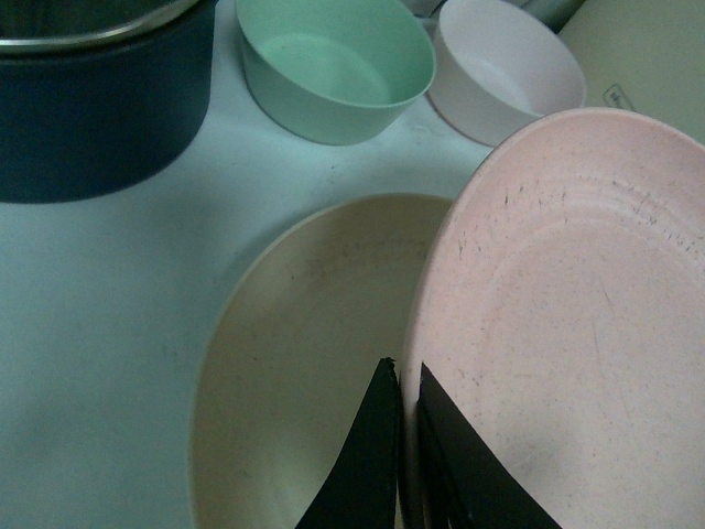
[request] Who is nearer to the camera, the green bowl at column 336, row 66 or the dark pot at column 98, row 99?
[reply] The dark pot.
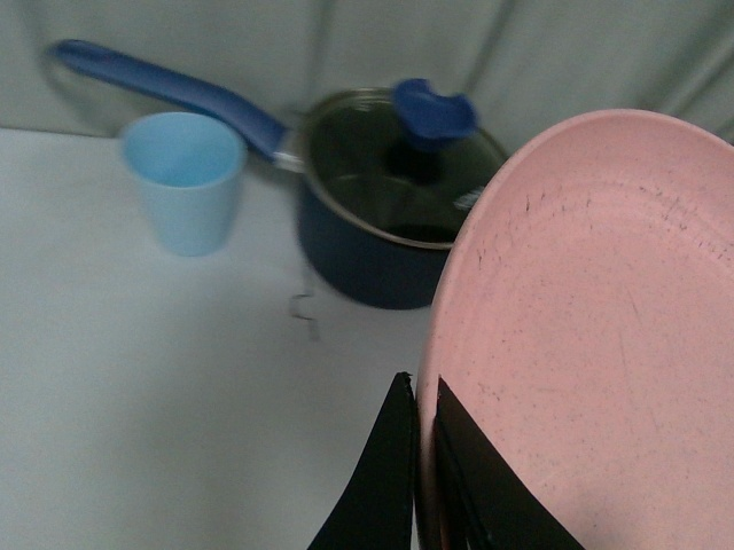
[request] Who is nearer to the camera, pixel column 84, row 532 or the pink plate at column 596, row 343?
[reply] The pink plate at column 596, row 343.
